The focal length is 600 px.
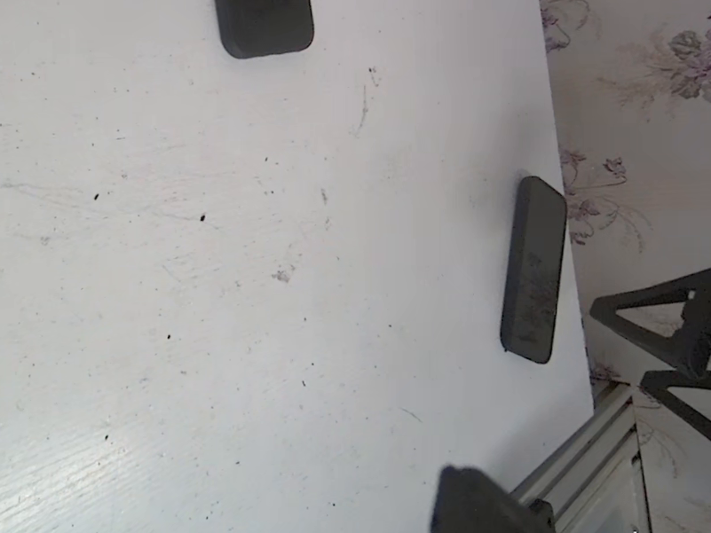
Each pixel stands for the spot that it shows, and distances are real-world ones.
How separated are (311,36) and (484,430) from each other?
34.6 cm

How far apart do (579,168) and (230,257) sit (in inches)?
21.12

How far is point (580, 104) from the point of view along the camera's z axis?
761 millimetres

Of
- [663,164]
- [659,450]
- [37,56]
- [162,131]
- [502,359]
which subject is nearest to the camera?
[37,56]

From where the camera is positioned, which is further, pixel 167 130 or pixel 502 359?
pixel 502 359

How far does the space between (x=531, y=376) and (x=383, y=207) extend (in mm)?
256

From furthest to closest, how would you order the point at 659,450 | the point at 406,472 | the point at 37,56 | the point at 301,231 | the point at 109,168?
the point at 659,450, the point at 406,472, the point at 301,231, the point at 109,168, the point at 37,56

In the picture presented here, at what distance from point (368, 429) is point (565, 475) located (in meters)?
0.30

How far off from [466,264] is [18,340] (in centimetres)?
38.8

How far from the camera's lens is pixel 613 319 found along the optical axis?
1.670 feet

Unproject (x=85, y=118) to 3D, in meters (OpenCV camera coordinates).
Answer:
(-0.131, -0.068, 0.272)

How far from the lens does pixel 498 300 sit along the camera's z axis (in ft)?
1.97

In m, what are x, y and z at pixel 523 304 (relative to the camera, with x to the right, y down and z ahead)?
(0.134, 0.025, 0.616)

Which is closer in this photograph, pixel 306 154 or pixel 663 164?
pixel 306 154

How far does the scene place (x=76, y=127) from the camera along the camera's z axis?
26.8 centimetres

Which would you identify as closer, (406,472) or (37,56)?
(37,56)

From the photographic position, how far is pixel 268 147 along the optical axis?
0.37 m

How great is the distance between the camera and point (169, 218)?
0.32m

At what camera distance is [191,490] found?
0.34 m

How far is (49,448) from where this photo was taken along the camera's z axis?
0.27 metres

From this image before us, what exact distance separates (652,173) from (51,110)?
65.2cm

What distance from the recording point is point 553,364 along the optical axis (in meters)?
0.68

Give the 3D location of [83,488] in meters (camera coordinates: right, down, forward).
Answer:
(-0.131, 0.103, 0.285)
